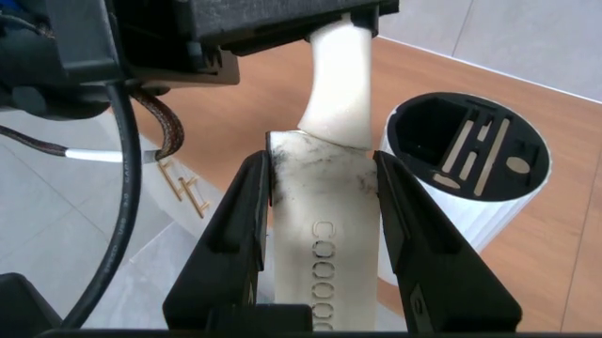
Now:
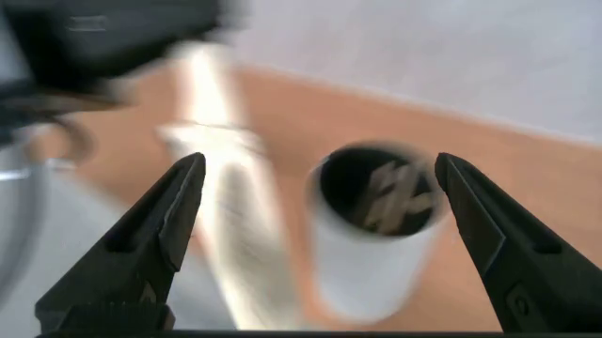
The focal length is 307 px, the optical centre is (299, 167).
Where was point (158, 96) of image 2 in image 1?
hidden
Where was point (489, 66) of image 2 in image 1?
[596, 19]
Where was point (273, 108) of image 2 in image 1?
hidden
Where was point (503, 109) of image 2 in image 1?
[597, 75]
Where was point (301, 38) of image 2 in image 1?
out of view
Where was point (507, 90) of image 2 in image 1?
out of view
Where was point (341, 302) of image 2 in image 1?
hidden
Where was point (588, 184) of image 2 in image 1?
out of view
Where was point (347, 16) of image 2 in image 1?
out of view
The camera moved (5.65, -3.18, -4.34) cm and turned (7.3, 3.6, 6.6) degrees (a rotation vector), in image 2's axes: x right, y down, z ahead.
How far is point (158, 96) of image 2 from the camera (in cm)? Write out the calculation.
Same point in image 1: hidden, so can't triangulate
Depth ≈ 101.3 cm
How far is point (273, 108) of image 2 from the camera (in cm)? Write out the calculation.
Same point in image 1: hidden, so can't triangulate
Depth ≈ 87.8 cm
